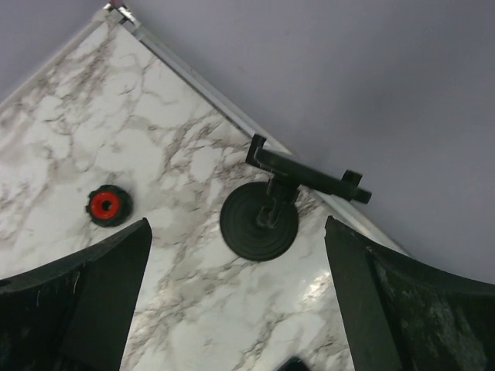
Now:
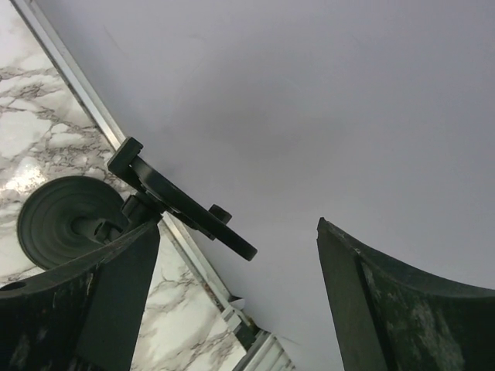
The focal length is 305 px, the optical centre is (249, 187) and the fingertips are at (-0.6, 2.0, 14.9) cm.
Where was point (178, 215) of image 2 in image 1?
[310, 185]
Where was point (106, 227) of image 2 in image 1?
[264, 212]
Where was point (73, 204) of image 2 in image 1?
[251, 205]
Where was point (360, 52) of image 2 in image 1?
out of view
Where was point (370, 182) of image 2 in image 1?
out of view
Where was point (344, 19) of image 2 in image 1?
out of view
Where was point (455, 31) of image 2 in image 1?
out of view
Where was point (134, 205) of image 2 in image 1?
[273, 186]
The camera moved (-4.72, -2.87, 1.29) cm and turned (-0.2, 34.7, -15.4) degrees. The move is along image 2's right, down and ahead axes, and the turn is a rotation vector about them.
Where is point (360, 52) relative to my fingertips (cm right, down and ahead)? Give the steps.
In image 1: out of view, so can't triangulate
Depth by eye ≈ 16.6 cm
Right of the camera = (x - centre x) × depth / focal length = (360 - 249) × 16.6 / 305 = 6.0 cm
Down from the camera = (y - centre y) × depth / focal length = (52 - 187) × 16.6 / 305 = -7.3 cm
From the fingertips = (right, down, depth) - fingertips = (6.0, -7.3, 16.6) - (-0.6, 2.0, 14.9) = (6.6, -9.3, 1.7) cm
Is that point where the fingertips would close? no
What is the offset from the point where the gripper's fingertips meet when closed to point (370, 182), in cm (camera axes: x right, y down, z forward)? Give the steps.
In image 1: out of view, so can't triangulate
Depth by eye ≈ 21.4 cm
Right of the camera = (x - centre x) × depth / focal length = (370 - 249) × 21.4 / 305 = 8.5 cm
Down from the camera = (y - centre y) × depth / focal length = (182 - 187) × 21.4 / 305 = -0.4 cm
From the fingertips = (right, down, depth) - fingertips = (8.5, -0.4, 21.4) - (-0.6, 2.0, 14.9) = (9.1, -2.4, 6.5) cm
Is that point where the fingertips would close? no
